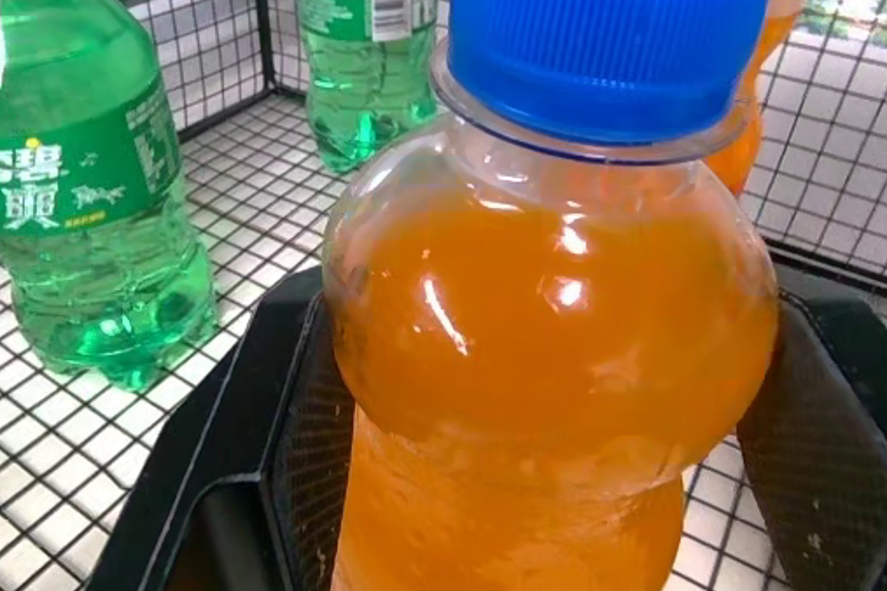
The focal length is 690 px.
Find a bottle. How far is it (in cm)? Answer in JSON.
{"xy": [551, 327], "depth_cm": 6.8}
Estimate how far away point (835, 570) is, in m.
0.065
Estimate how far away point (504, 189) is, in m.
0.069
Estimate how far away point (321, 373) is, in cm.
7.4
